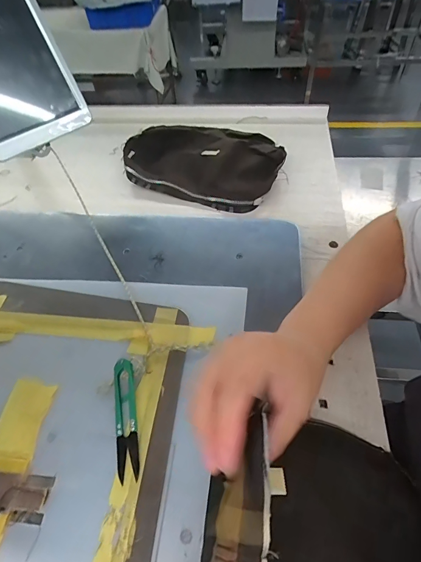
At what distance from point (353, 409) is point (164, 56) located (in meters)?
2.678

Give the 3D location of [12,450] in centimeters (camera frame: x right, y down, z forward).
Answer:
(-17.9, 15.2, 31.0)

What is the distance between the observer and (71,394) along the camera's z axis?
0.337 meters

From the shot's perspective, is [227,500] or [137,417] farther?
[137,417]

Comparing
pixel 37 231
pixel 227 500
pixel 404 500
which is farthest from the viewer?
pixel 37 231

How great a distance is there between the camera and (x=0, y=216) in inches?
20.42

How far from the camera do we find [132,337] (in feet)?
1.227

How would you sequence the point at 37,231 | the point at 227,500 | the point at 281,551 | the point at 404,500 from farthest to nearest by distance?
the point at 37,231 → the point at 404,500 → the point at 281,551 → the point at 227,500

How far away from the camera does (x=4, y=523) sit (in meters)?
0.278

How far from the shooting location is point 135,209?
531 millimetres

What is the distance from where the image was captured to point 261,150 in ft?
1.839

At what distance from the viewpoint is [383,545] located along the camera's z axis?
25.7 cm

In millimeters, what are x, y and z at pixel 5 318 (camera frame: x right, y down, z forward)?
(-239, 44, 400)

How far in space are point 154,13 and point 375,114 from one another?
1592 mm

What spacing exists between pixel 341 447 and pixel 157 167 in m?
0.471

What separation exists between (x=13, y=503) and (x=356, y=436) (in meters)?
0.300

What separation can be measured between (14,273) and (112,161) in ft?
0.895

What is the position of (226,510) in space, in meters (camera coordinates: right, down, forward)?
(0.008, 0.121, 0.181)

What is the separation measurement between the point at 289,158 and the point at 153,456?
502 mm

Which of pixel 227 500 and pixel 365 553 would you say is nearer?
pixel 227 500

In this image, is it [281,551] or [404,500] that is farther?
[404,500]

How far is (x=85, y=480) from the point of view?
29.6 centimetres

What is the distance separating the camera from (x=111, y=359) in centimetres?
35.9
